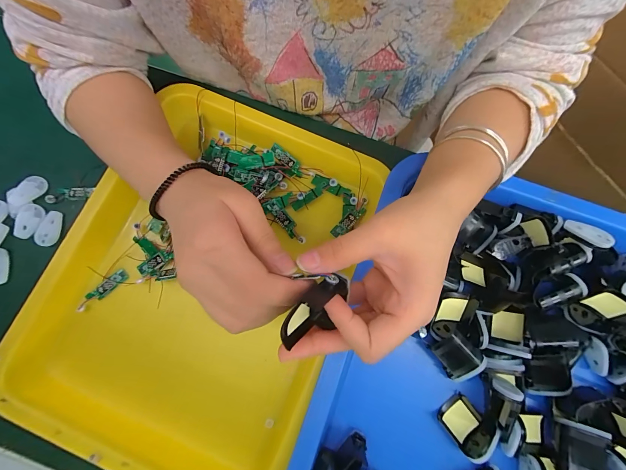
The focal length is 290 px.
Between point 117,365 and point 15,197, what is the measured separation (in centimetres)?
20.4

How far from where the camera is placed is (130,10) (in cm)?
21.5

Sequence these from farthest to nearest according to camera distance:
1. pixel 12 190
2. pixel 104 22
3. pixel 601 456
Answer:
pixel 12 190, pixel 601 456, pixel 104 22

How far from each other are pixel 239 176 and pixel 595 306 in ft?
1.132

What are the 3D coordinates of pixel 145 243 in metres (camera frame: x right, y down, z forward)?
(-0.165, 0.009, 0.284)

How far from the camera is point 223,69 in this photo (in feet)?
0.955

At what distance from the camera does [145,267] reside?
11.11 inches

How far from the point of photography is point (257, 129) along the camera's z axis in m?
0.293

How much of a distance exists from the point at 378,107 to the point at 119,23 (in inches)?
9.57

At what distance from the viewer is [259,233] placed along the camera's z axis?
6.73 inches

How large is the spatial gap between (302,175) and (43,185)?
0.272 m

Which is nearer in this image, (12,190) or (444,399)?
(444,399)

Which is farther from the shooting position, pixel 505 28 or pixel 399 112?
pixel 399 112

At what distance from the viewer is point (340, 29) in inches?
8.72

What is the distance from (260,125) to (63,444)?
0.322 m

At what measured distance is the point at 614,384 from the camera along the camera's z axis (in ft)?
0.859

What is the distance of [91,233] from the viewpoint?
27.3cm

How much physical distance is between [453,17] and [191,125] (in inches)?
9.99

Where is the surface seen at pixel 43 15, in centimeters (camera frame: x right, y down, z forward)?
(-18.9, -15.4, 20.3)

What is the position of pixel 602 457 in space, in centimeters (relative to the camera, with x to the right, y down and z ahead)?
(22.9, 17.6, 22.9)

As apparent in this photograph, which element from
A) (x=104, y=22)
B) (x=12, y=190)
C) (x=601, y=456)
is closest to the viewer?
(x=104, y=22)

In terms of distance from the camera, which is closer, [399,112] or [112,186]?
[112,186]

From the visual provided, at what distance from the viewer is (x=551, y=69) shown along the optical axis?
22.6 cm
